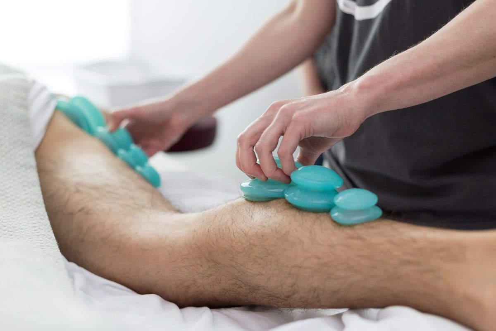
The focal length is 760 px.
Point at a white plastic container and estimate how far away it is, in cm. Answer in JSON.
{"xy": [125, 82], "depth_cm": 209.3}
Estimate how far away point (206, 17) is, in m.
2.488
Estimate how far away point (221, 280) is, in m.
1.007
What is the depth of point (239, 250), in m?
0.978
